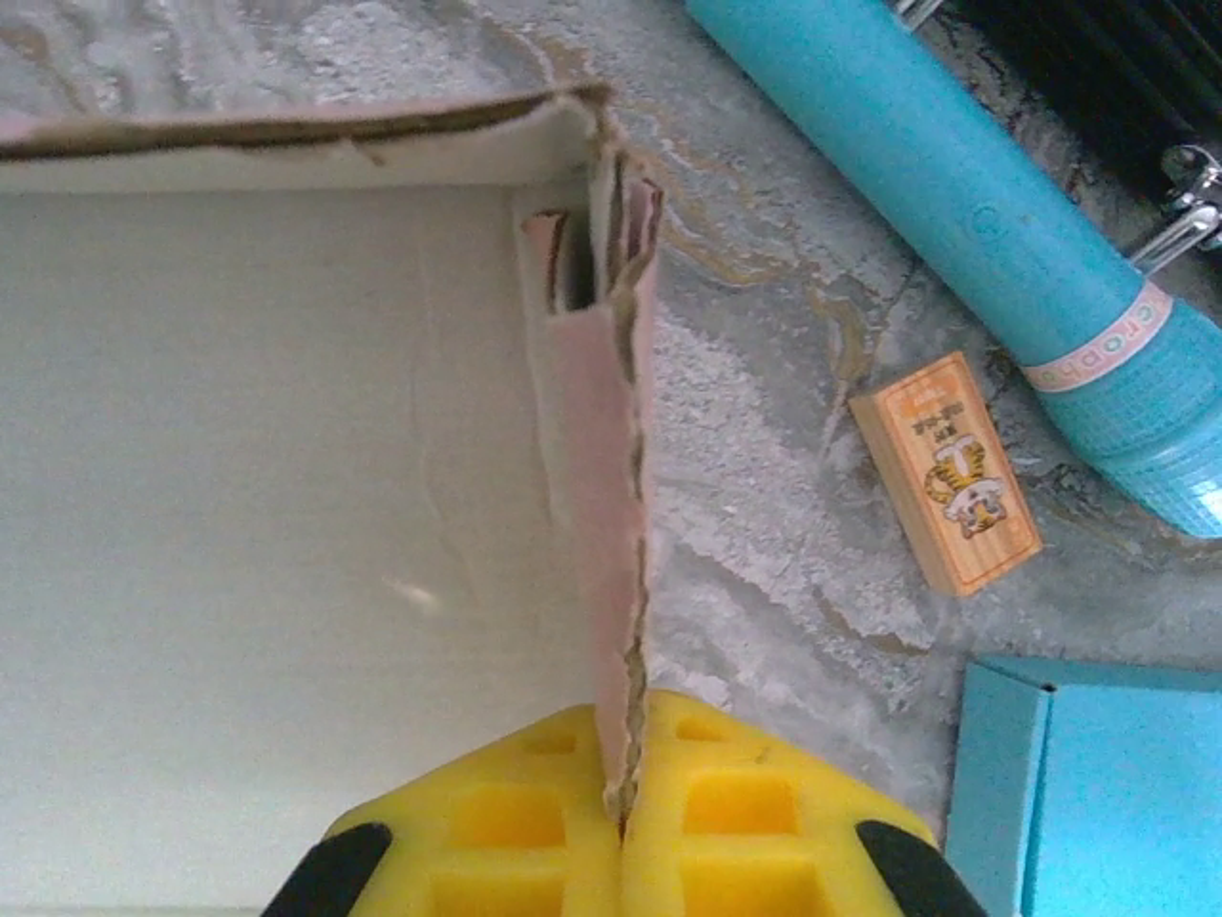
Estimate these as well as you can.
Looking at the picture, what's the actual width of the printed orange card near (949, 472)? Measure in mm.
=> 32 millimeters.
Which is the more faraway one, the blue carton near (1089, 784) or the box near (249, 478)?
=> The blue carton.
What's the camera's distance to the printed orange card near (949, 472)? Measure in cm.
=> 19.6 centimeters.
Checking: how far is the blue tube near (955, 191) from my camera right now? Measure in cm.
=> 18.1 centimeters.
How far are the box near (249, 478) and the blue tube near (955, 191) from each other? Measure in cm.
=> 17.1 centimeters.
